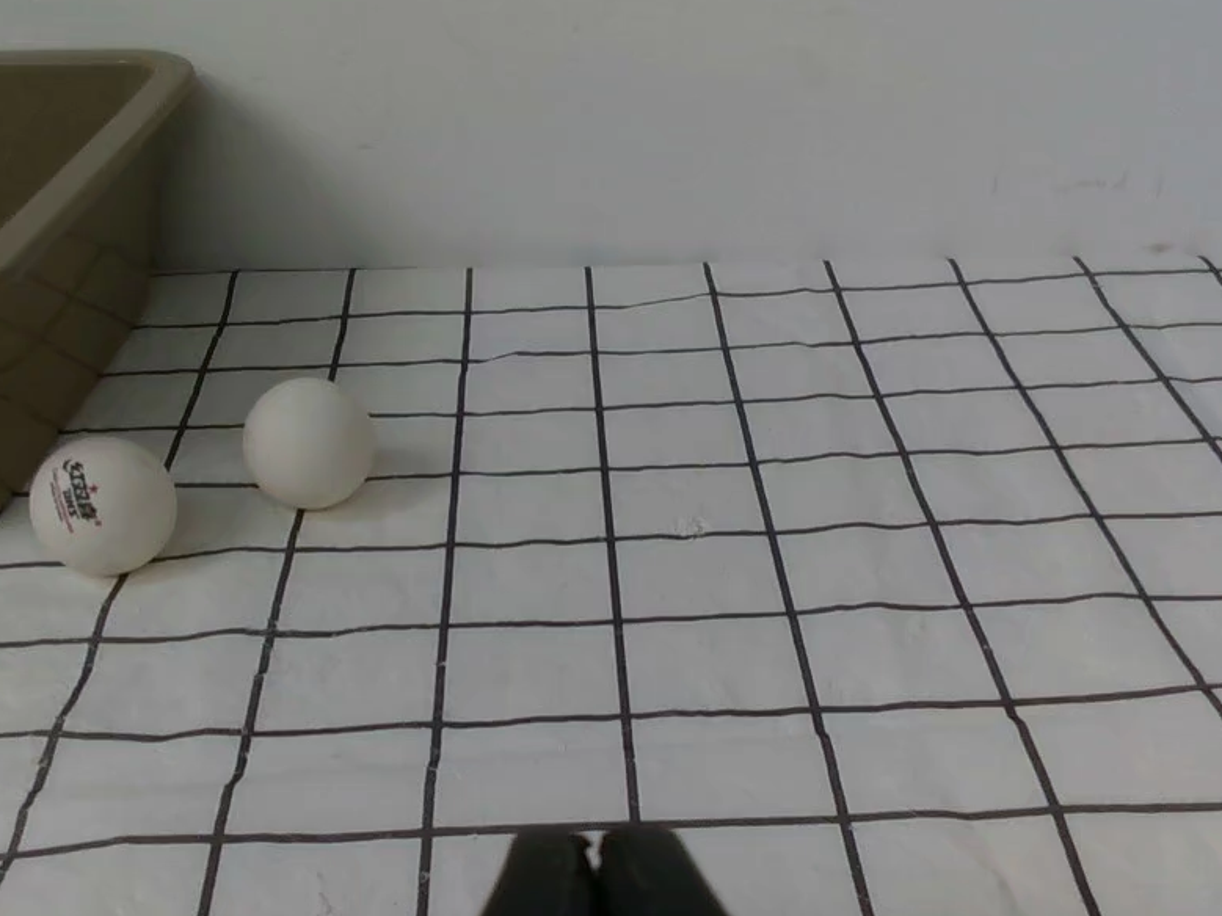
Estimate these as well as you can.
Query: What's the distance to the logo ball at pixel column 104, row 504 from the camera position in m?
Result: ~0.398 meters
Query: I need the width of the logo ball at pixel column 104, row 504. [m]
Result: ~0.040 meters
